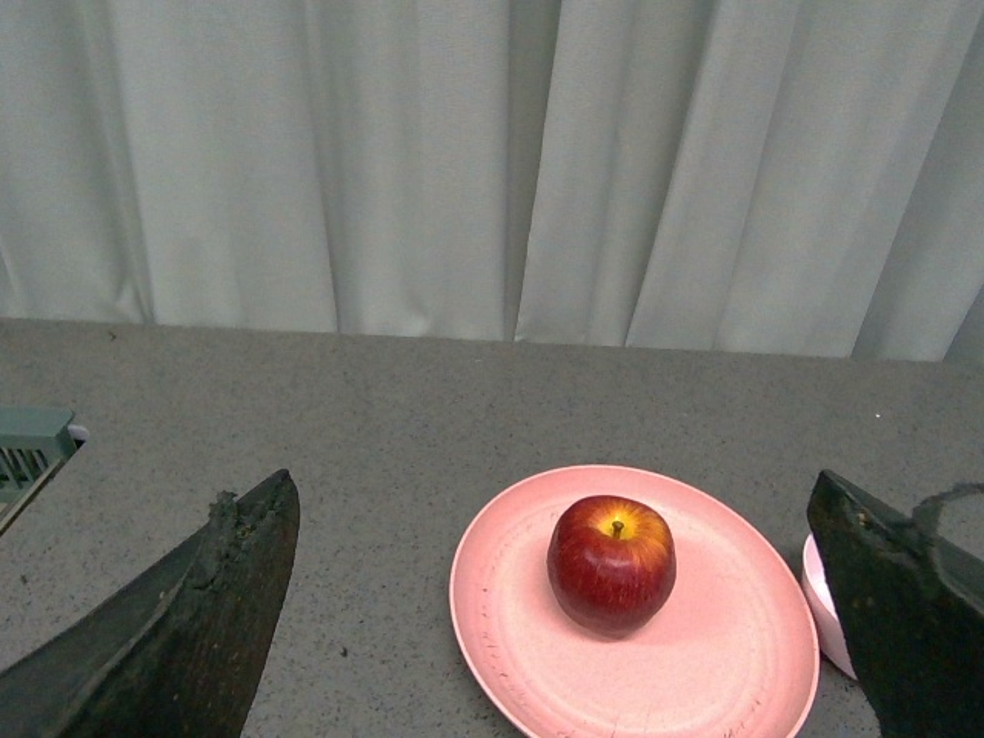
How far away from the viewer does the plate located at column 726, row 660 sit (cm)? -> Approximately 37.9 cm
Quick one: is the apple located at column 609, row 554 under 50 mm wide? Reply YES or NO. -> NO
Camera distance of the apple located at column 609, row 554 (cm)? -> Approximately 35.2 cm
